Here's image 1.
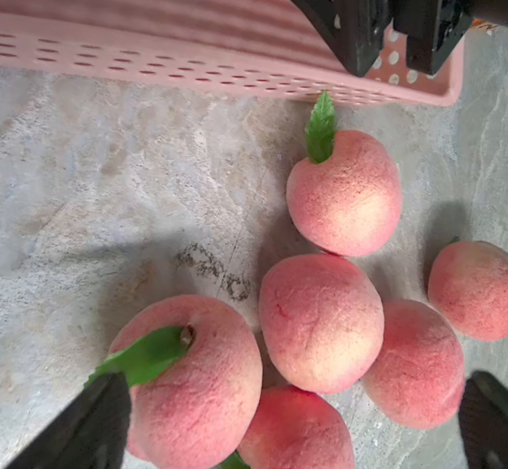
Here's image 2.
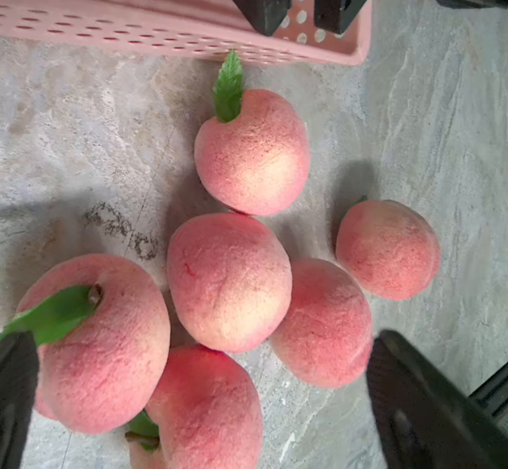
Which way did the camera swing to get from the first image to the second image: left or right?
right
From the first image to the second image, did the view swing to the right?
yes
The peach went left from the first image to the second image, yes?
yes
